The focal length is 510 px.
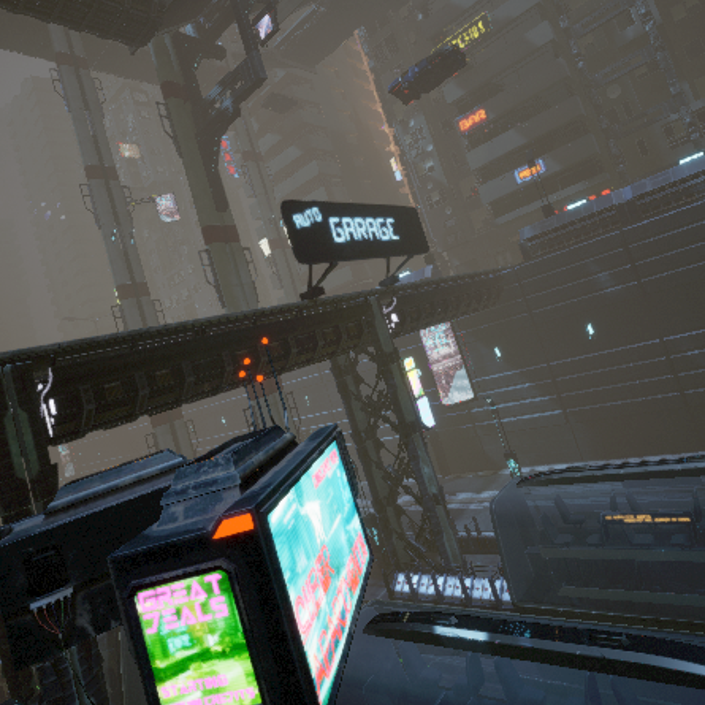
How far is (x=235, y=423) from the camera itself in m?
50.7

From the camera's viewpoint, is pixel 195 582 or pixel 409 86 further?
pixel 409 86

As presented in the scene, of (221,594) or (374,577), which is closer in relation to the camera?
(221,594)

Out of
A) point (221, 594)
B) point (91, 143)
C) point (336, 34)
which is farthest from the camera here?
point (336, 34)

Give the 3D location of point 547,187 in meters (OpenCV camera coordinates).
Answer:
(14.71, -12.63, 37.46)

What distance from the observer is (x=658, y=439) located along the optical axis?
91.8 feet

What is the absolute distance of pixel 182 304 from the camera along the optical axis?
76839 mm

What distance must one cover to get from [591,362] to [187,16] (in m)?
30.7

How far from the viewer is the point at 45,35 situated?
36591 mm

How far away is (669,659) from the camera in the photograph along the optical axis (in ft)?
23.6

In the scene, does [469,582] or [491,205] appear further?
[491,205]

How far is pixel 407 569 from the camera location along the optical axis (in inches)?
889

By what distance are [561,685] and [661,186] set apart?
24.4 m

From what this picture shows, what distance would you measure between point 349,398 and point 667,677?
16.4 metres

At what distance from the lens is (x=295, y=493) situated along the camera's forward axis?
425cm

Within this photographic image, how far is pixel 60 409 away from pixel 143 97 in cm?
7696

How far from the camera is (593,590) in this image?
44.8ft

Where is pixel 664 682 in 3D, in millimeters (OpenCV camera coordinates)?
(4008, 4173, 7172)

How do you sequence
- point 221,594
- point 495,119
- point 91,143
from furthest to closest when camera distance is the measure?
point 495,119, point 91,143, point 221,594

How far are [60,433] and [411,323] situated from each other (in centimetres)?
1490

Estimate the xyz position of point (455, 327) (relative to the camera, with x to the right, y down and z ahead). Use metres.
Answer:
(6.74, -1.87, 33.58)

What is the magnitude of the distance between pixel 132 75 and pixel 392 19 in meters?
25.1

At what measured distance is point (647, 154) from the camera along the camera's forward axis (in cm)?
3547
